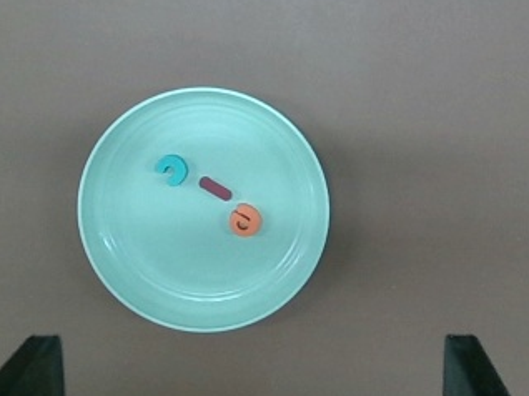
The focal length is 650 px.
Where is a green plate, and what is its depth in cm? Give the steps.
Pixel: (163, 247)
Endpoints: (79, 210), (328, 210)
Size in pixels = 328 − 79 = 249 px
True size ≈ 19.6 cm
Distance from the camera = focal length × true size ÷ size in pixels = 650 × 19.6 ÷ 249 = 51.2 cm
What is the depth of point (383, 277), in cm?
54.4
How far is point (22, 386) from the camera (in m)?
0.128
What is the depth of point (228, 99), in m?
0.507
